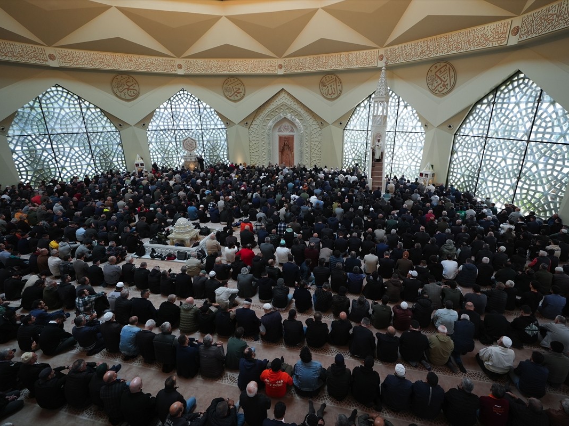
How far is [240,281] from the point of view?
571cm

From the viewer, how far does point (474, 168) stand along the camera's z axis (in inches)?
468

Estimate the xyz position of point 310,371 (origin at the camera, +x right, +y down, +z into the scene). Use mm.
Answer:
(312, 1908, 3617)

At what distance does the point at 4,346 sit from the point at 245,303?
371 cm

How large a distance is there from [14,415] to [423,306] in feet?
18.0

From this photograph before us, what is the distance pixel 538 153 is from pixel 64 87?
19639 millimetres

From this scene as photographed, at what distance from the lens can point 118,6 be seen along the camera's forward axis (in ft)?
43.1

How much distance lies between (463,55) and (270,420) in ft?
44.7

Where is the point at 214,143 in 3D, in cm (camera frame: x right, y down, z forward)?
(-427, -428, 1875)

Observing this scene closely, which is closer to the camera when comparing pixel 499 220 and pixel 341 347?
pixel 341 347

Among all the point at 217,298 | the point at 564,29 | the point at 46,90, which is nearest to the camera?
the point at 217,298

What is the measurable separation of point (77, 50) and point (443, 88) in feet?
53.8

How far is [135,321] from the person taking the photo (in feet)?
13.8

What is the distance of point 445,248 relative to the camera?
6.54 meters

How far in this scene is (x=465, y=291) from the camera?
585 centimetres

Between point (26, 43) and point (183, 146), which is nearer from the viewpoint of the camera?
point (26, 43)

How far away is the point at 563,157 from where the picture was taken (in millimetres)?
8734

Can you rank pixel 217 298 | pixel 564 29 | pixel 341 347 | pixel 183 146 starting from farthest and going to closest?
pixel 183 146 → pixel 564 29 → pixel 217 298 → pixel 341 347

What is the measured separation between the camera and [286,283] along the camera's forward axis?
611 cm

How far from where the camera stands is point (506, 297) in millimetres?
4798

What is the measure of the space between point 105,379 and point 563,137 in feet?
40.1

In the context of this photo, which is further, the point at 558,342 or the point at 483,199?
the point at 483,199

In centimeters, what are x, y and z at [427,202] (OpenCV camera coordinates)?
(467, -35, 968)
